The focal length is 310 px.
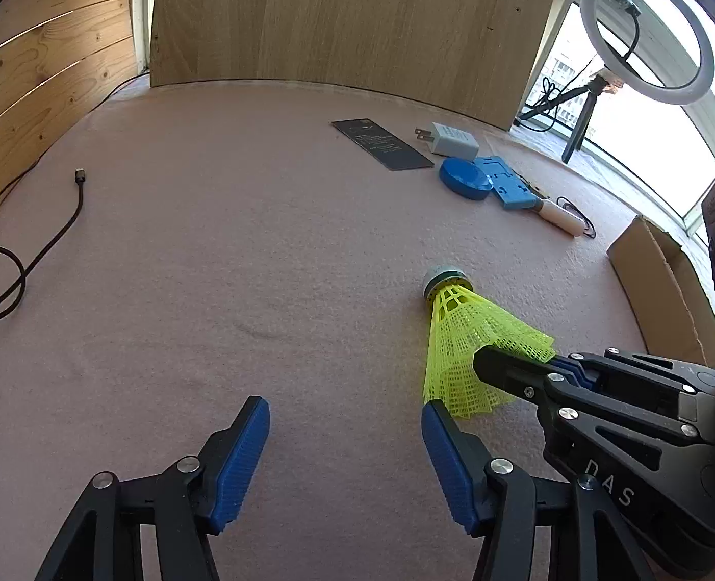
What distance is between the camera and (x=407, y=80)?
0.364 meters

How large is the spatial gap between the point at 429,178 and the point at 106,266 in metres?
0.255

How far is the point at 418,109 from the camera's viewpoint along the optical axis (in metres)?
0.361

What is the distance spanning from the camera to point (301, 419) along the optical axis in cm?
12.7

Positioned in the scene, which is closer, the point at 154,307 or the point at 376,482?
the point at 376,482

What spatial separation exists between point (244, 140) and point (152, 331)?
189 mm

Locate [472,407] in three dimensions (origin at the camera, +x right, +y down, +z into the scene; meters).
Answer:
(0.057, 0.056, 0.139)

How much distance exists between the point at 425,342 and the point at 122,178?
0.865 ft

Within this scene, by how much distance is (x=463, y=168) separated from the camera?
0.852 feet

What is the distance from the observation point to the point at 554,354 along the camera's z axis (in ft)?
0.387

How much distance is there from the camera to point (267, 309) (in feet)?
0.509

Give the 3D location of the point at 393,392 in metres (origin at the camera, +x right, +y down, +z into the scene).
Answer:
(0.018, 0.048, 0.143)

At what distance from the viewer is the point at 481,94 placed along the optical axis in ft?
1.215

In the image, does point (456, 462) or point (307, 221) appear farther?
point (307, 221)

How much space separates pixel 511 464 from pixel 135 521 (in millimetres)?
105

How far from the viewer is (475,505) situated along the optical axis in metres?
0.059

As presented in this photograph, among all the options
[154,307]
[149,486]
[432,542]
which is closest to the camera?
[149,486]
